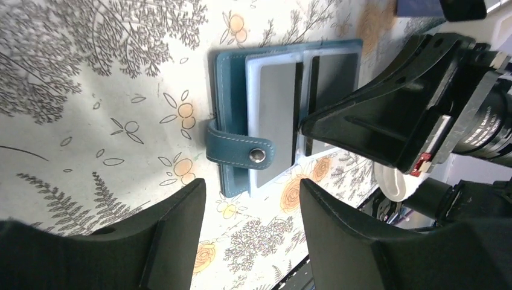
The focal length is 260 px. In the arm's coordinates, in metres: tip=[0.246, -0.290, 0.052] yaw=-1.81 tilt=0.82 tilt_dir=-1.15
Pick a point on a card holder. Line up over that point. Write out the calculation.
Card holder: pixel (233, 148)
Where the gripper would land: (231, 166)
Offset right in the image ≈ 0.002 m
Offset up in the image ≈ 0.012 m
Image right, in the arm's axes = (cos(yaw), sin(yaw)) = (cos(-1.81), sin(-1.81)) = (-0.237, -0.972)
Image up, in the arm's axes = (-sin(yaw), cos(yaw)) = (0.972, -0.237)
Move = offset right * image right + offset up * image up = 0.002 * (-0.237, -0.972) + 0.012 * (0.972, -0.237) = (0.011, -0.005) m
Target = tip + move = (0.246, -0.290) + (0.011, -0.005) = (0.257, -0.295) m
Distance to move = sqrt(0.011^2 + (-0.005)^2) = 0.012 m
Lined up before the move (within 0.02 m)? 0.012 < 0.02, so yes
